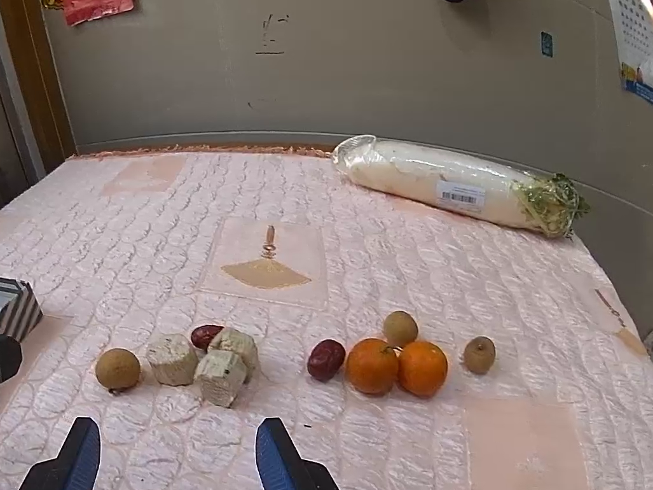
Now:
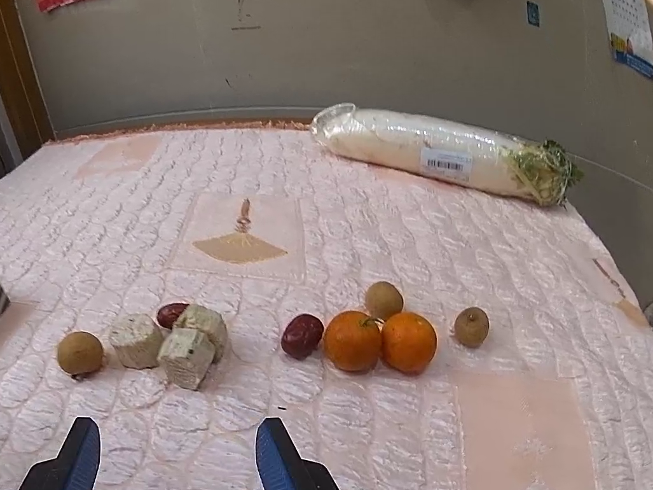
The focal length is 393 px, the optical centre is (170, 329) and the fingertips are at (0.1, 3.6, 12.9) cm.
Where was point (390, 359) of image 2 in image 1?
[406, 384]
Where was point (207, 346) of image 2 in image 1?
[241, 367]
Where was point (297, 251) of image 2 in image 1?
[320, 278]
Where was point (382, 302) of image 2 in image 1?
[399, 330]
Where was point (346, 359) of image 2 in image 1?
[365, 382]
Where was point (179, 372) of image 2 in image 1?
[215, 391]
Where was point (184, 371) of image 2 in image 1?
[219, 390]
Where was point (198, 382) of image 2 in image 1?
[231, 400]
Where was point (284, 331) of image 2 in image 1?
[310, 355]
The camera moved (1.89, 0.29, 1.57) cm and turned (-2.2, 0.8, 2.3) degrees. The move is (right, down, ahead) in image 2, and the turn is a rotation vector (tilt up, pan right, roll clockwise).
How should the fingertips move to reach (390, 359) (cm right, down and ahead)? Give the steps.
Same point in image 1: (406, 384)
Lens distortion: too large to triangulate
Depth by eye ≈ 19.1 cm
Right of the camera ≈ 12.1 cm
Down from the camera ≈ 1.7 cm
From the fingertips = (right, down, depth) − fingertips = (12.1, 1.7, 19.1) − (0.1, 3.6, 12.9) = (12.0, -1.9, 6.2) cm
Between the fingers? no
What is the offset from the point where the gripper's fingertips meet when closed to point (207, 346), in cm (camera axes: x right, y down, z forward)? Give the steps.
Same point in image 1: (241, 367)
Lens distortion: small
Corrected for the turn = (241, 367) rotated by (2.2, -0.8, -2.3) degrees = (236, 349)
Disparity in x = 236 − 207 = 29 px
Pixels from centre = 236 − 170 = 66 px
Depth = (focal length × move right − pixels from centre × move ahead) ÷ disparity = (393 × 1.89 − 66 × 1.57) ÷ 29 = (742.77 − 103.62) ÷ 29 = 639.15 ÷ 29 = 22.0 cm
Right of the camera = (x − centre x) × depth ÷ focal length = (207 − 170) × 22.0 ÷ 393 = 2.1 cm
Down from the camera = (y − centre y) × depth ÷ focal length = (346 − 329) × 22.0 ÷ 393 = 1.0 cm
From the fingertips = (right, down, depth) − fingertips = (2.1, 1.0, 22.0) − (0.1, 3.6, 12.9) = (2.0, -2.6, 9.1) cm
Between the fingers? no
